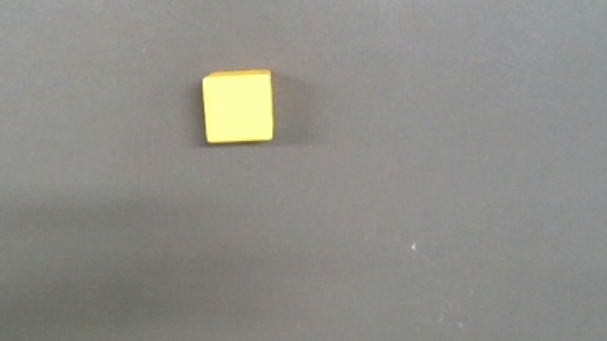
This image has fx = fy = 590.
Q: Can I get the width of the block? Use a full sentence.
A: To fit around the block, the fingers should spread 5.0 cm.
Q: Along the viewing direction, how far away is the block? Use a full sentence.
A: The distance from the camera to the block comes out to 43.6 cm.
